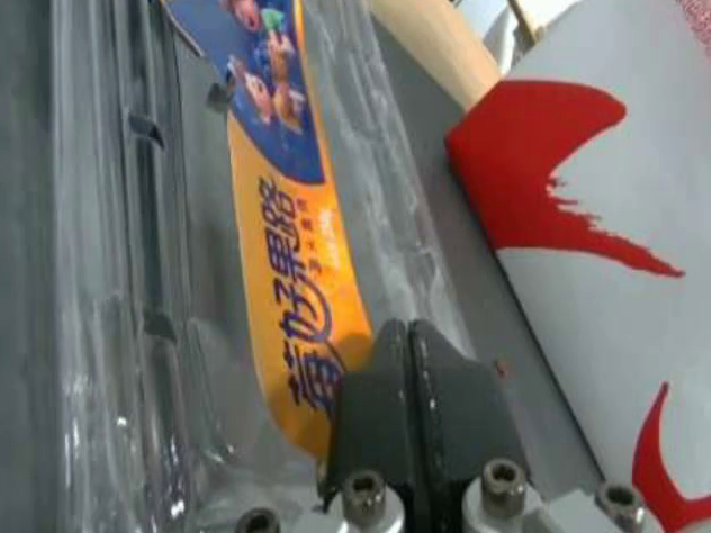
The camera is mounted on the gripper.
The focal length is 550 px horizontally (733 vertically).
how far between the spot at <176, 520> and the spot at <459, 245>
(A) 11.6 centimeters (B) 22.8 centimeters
B
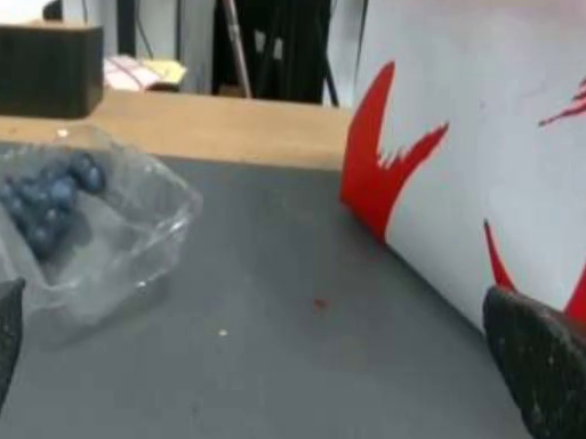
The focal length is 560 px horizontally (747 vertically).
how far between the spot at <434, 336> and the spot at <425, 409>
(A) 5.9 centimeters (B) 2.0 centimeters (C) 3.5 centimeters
A
